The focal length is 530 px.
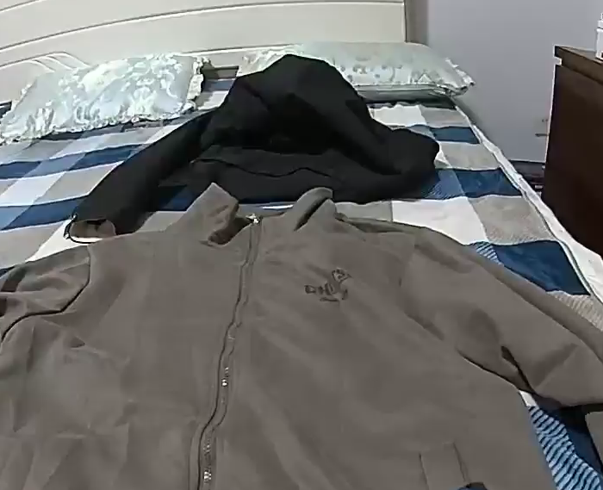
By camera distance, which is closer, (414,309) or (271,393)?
(271,393)

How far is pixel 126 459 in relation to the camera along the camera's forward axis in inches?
15.35

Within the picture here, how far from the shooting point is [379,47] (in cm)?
165.7

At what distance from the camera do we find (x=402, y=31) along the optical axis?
5.788 feet

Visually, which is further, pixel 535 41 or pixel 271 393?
pixel 535 41

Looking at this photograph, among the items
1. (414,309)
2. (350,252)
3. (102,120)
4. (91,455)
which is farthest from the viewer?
(102,120)

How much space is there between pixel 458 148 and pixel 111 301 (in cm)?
83.5

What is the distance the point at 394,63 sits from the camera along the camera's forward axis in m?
1.52

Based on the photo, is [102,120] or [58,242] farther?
[102,120]

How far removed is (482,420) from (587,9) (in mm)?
2008

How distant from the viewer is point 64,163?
4.211 ft

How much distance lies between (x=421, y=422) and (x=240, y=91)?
2.931 ft

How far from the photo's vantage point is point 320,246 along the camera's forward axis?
26.03 inches

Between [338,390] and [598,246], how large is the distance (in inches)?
37.94

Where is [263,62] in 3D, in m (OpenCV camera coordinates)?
(-0.107, -0.584, 1.616)

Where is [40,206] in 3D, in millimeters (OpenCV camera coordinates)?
(-550, -100, 1039)

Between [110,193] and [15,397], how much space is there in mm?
509

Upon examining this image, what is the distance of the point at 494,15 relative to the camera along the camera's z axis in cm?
177.6

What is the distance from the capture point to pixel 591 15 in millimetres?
1744

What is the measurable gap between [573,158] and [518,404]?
1.06m

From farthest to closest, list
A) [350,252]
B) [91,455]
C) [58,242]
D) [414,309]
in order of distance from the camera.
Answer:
[58,242]
[350,252]
[414,309]
[91,455]

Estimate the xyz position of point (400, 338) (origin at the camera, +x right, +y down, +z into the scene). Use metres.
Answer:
(0.095, 0.086, 0.493)

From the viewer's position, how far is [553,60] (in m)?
1.85
